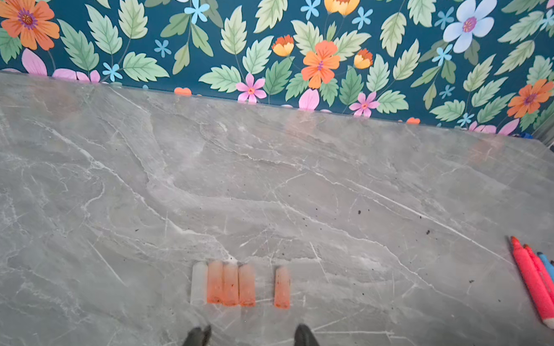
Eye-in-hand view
Work out how far the loose caps at <230, 284> is from the camera's viewpoint.
[A] 10.6 inches
[B] 43.2 inches
[C] 21.4 inches
A

distance camera the table at <39, 231>
[A] 23.3 inches
[B] 10.5 inches
[C] 15.6 inches
[D] 7.0 inches
B

Find the distance between pixel <204, 60> and the camera.
[A] 13.2 inches
[B] 8.7 inches
[C] 20.0 inches
[D] 5.8 inches
C

Estimate depth: pixel <131, 41>.
[A] 10.4 inches
[B] 18.3 inches
B

Check whether the distance from the camera to pixel <64, 86> exceeds 9 inches.
[A] No
[B] Yes
B

